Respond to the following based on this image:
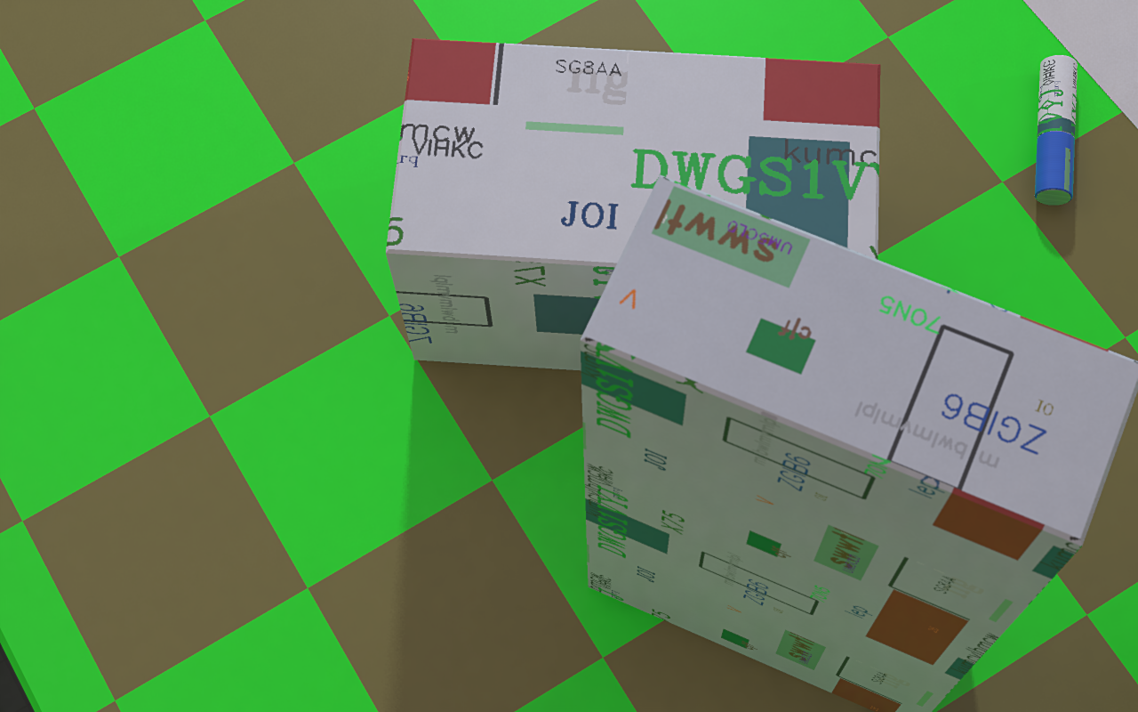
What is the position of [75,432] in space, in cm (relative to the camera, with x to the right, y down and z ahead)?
(-13.6, 2.1, 49.5)

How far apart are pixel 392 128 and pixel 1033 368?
0.26 metres

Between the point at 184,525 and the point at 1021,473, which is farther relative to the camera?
the point at 184,525

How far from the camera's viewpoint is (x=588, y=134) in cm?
44.5

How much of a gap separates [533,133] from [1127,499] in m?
0.19

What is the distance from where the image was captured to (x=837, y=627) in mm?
407

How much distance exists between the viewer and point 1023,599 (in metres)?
0.34

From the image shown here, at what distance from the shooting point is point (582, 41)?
1.766ft

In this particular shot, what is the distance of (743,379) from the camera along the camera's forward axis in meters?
0.31

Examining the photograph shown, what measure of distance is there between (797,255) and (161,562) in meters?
0.23

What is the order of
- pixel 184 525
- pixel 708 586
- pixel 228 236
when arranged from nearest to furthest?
1. pixel 708 586
2. pixel 184 525
3. pixel 228 236

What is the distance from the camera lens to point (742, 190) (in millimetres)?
439

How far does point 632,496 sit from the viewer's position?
0.39m

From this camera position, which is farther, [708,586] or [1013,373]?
[708,586]

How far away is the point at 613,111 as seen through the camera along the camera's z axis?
1.469ft

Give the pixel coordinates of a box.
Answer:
[581, 167]

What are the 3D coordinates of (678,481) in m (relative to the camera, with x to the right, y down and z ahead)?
(0.022, 0.025, 0.363)

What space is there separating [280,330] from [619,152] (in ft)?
0.39
